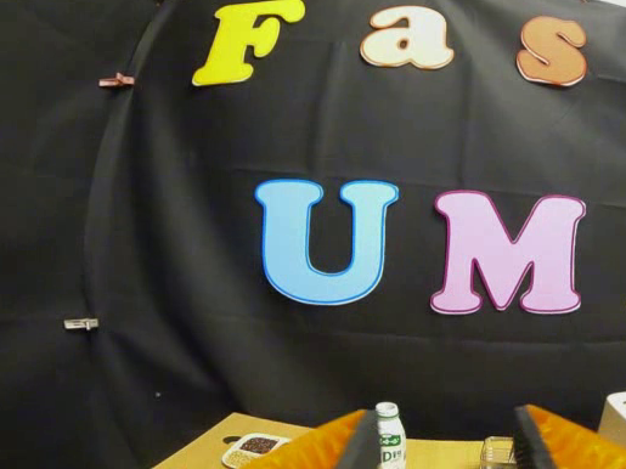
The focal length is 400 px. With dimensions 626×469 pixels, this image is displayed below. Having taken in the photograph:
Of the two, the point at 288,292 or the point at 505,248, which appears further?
the point at 288,292

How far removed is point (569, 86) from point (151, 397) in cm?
142.2

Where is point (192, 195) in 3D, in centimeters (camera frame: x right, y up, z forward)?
(-31.3, 10.9, 96.0)

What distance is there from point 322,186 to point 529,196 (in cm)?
46.3

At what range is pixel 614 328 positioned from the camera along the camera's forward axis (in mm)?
665

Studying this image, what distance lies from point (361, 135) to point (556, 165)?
1.482 ft

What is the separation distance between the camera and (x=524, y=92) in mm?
751

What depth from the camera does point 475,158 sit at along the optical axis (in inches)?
30.73

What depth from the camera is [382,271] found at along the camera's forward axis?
835 millimetres

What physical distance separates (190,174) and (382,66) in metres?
0.563

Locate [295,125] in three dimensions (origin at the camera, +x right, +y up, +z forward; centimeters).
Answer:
(-5.2, 28.8, 89.8)

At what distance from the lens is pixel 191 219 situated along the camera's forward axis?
95.1 cm

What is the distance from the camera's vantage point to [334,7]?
89.2 centimetres

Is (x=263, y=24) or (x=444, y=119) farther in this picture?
(x=263, y=24)

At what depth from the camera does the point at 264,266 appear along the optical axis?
0.907 meters

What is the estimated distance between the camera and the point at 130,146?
102.6cm

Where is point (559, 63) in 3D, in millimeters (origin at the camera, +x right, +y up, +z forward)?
(567, 493, 727)

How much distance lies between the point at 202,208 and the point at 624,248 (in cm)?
101.8

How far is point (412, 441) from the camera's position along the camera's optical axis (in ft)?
2.354

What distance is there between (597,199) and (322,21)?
86.7cm
